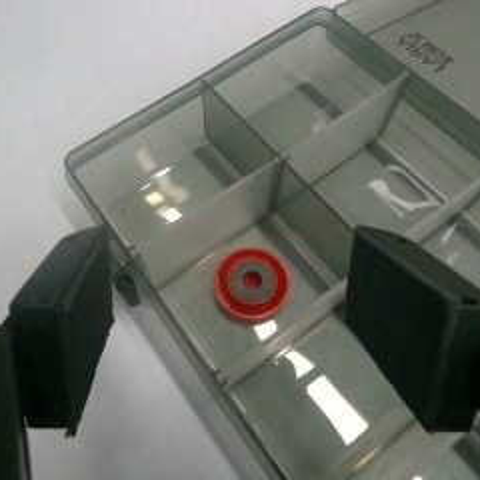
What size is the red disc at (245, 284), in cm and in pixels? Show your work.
Physical span ~ 2.8 cm
Edges: (215, 284), (287, 284)
Apparent span = 287 - 215 = 72 px
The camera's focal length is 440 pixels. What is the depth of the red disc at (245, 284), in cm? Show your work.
Distance from the camera = focal length * physical span / apparent span = 440 * 2.8 / 72 = 17.1 cm
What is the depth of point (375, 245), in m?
0.088
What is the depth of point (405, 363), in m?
0.080
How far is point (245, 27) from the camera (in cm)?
23.9
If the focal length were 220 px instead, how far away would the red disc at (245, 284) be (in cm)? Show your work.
Distance from the camera = focal length * physical span / apparent span = 220 * 2.8 / 72 = 8.6 cm
